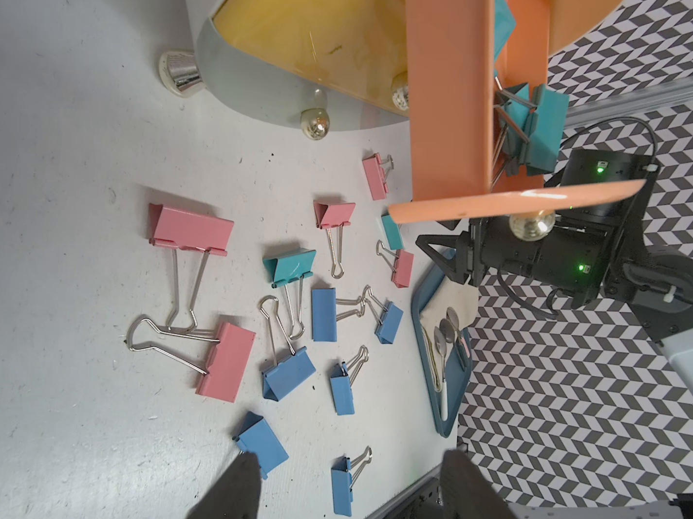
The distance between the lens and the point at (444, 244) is 42.9 centimeters.
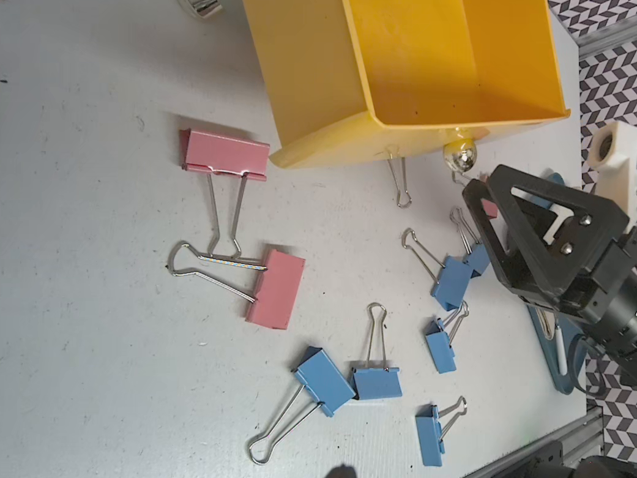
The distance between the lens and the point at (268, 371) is 33.2 centimeters.
